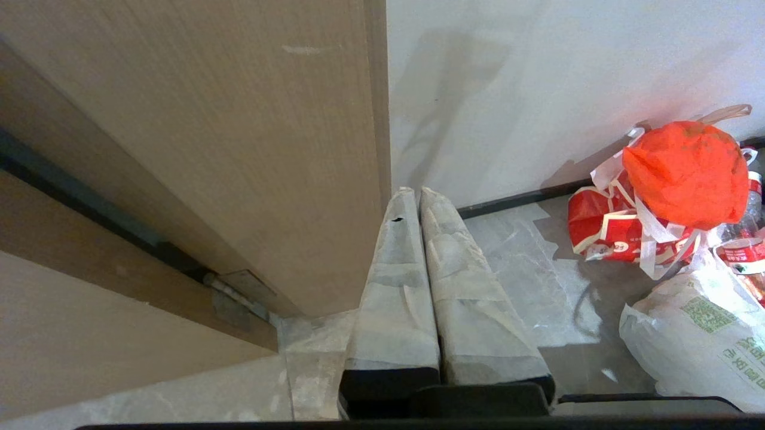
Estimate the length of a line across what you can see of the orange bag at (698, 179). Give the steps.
True size ~ 19.5 cm
Edges: (683, 121), (711, 228)
Size in pixels = sqrt((711 - 683)**2 + (228 - 121)**2) = 111 px
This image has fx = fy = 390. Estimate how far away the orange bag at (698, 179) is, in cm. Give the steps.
Depth = focal length * true size / size in pixels = 390 * 19.5 / 111 = 68.5 cm
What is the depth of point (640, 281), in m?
0.862
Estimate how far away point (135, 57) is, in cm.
21.1
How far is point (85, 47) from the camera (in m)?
0.202
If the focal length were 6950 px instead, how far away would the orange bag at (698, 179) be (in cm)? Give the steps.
Depth = focal length * true size / size in pixels = 6950 * 19.5 / 111 = 1220.9 cm
